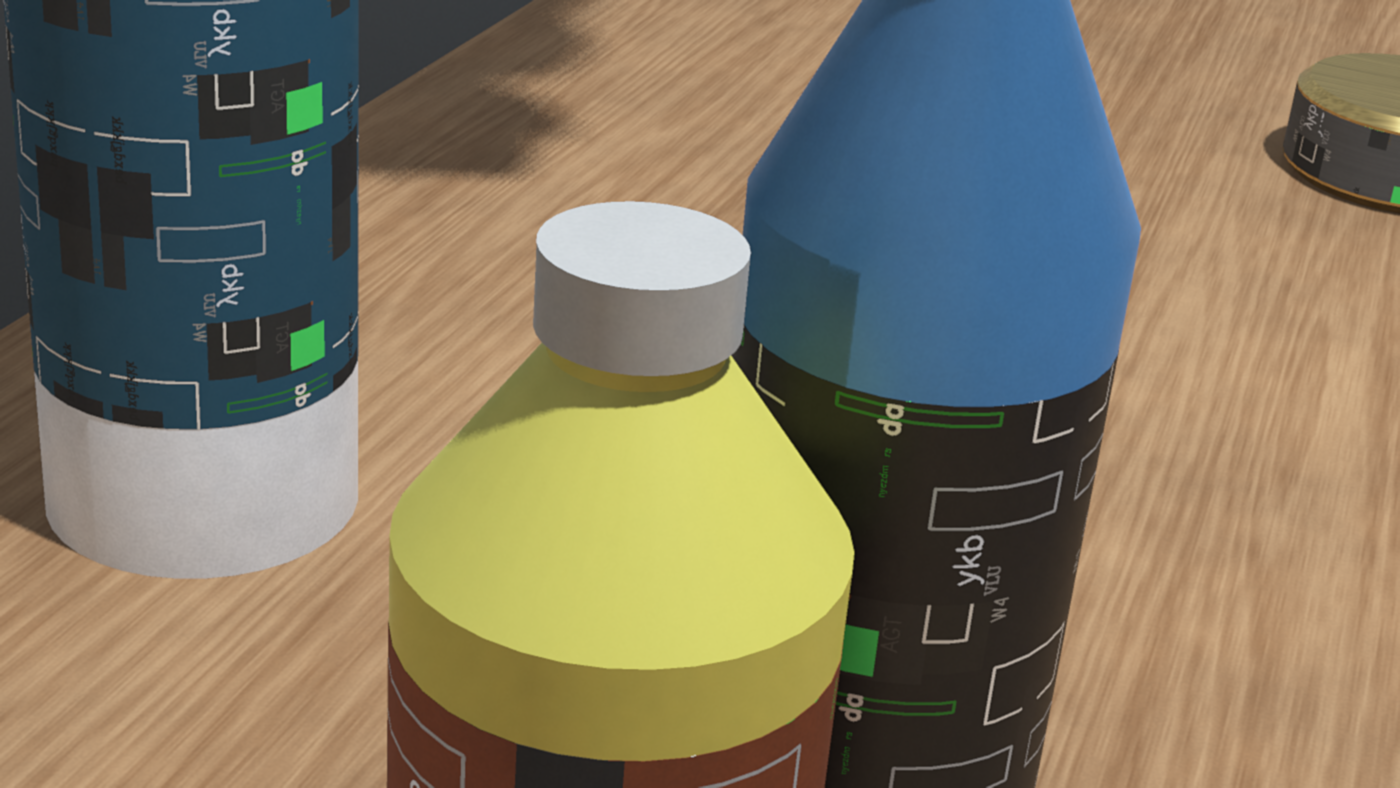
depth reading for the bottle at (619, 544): 28.6 centimetres.
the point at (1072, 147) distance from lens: 32.3 centimetres.
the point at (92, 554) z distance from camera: 49.1 centimetres.
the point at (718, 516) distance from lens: 29.0 centimetres.
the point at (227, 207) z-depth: 44.7 centimetres.
